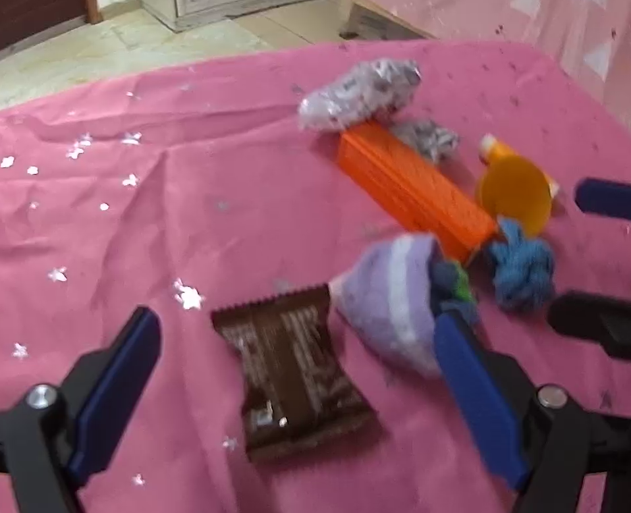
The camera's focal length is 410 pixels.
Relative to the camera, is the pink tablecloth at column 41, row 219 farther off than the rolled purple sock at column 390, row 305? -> yes
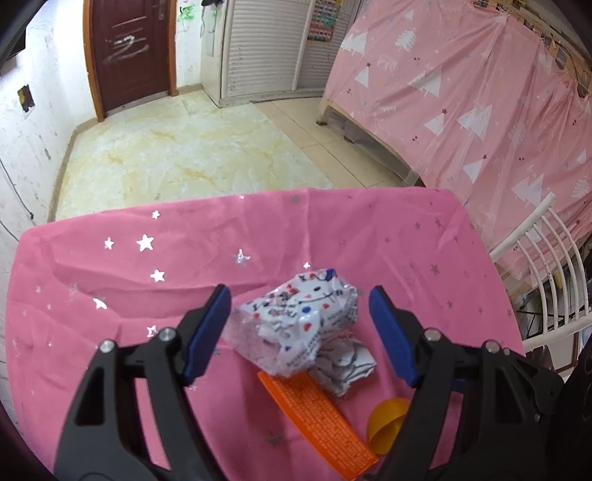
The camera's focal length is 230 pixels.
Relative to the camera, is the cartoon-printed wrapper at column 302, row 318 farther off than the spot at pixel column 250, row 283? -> no
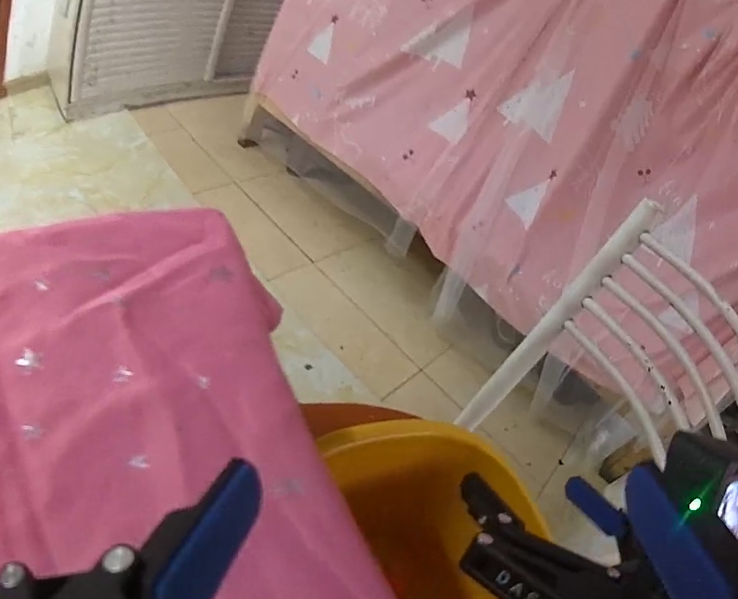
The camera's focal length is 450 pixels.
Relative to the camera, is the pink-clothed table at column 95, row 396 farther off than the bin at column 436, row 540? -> no
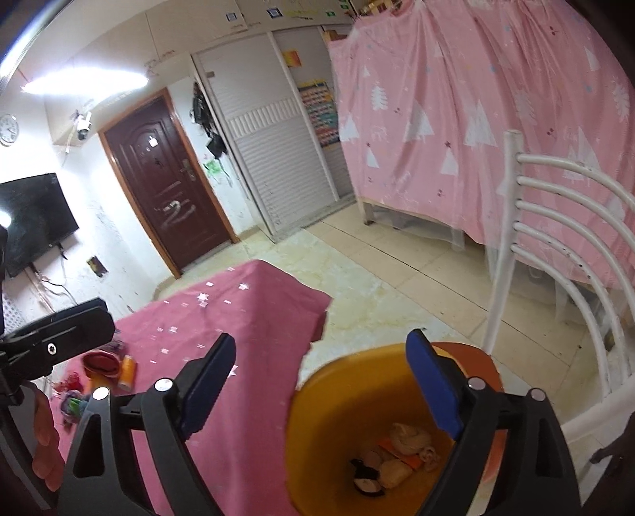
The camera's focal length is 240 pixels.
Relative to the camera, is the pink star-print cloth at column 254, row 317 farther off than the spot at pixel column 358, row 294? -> no
